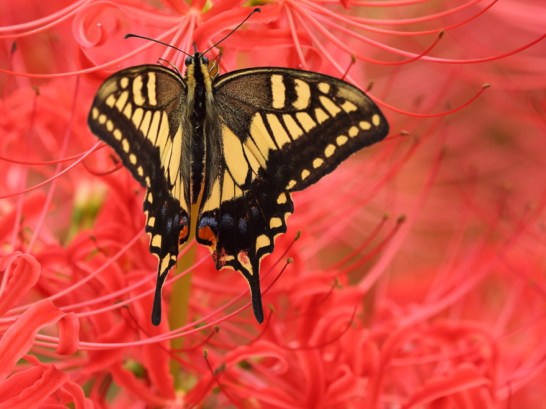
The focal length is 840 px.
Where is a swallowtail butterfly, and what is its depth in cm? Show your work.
Location: (228, 151)
Edge pixels: (129, 169), (386, 126)
Apparent span = √((386 - 129)² + (169 - 126)²) = 261 px
Physical span ≈ 6.3 cm
Depth = focal length × physical span / apparent span = 840 × 6.3 / 261 = 20.3 cm
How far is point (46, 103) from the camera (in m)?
0.239
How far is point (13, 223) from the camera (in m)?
0.217
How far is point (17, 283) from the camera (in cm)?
19.0
